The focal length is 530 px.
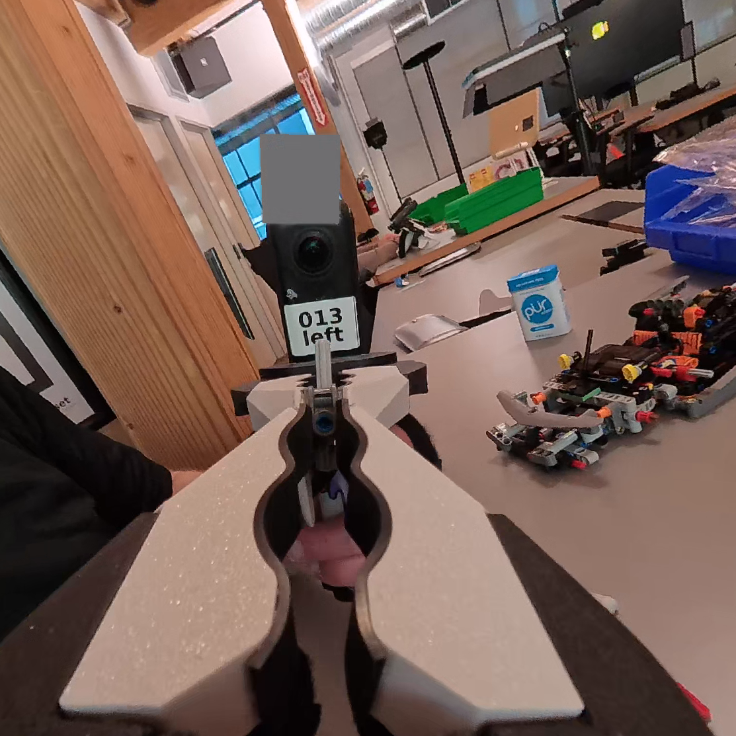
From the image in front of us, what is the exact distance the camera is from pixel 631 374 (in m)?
0.382

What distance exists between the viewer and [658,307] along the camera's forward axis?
0.439 m

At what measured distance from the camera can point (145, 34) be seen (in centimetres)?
497.9

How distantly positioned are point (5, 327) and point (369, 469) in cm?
83.2

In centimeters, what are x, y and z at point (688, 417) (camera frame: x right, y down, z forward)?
(21.5, 4.1, 38.3)

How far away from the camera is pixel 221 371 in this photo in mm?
724

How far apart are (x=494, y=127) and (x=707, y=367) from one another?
2.185 meters

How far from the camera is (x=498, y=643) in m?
0.067

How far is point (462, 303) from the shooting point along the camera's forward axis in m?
1.260

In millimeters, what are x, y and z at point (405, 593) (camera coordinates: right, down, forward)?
(5, 34, 74)

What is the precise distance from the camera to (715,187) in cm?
58.6

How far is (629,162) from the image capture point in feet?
15.017

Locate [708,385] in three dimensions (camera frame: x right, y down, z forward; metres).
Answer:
(0.234, 0.021, 0.396)

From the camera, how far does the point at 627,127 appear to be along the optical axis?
430.7 cm
